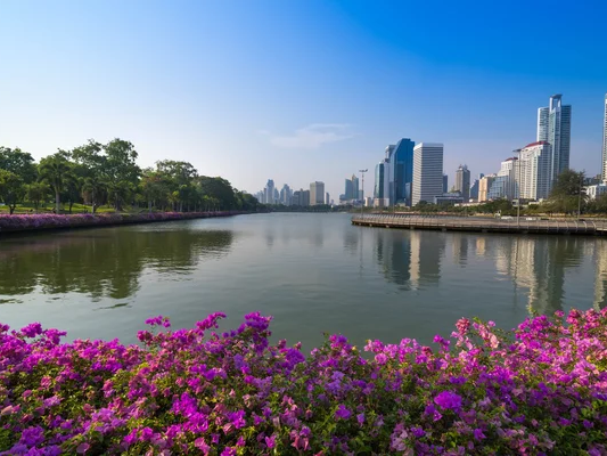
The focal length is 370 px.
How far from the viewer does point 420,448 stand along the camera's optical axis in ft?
9.12

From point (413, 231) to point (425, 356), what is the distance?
2047 inches

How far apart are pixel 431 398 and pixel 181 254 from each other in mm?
24170

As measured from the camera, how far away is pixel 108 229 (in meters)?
52.1

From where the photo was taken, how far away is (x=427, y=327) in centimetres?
966

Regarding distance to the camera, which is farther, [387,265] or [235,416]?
[387,265]

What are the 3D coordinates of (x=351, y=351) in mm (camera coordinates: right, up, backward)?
(600, -1541, -4611)

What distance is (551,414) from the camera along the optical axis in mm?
3315

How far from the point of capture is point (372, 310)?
1133 cm

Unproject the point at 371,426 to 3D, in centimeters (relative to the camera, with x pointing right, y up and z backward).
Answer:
(56, -164, -304)

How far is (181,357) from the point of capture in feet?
13.9

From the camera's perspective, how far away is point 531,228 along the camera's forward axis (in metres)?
47.9

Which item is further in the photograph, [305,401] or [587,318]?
[587,318]

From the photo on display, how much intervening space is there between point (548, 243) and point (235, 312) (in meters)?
37.4

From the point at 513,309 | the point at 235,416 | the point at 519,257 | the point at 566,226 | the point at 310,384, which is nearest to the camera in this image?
the point at 235,416

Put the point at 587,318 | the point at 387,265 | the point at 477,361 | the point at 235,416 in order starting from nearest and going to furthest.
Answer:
the point at 235,416 → the point at 477,361 → the point at 587,318 → the point at 387,265

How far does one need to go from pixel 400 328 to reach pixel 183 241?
3061 cm

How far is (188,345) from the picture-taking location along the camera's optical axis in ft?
15.0

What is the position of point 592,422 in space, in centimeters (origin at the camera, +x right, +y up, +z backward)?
(248, -167, -311)

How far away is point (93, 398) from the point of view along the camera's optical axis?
3891 millimetres

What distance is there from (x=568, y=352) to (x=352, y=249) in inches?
1028

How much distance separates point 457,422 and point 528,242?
41.7 m

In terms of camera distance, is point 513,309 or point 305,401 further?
point 513,309
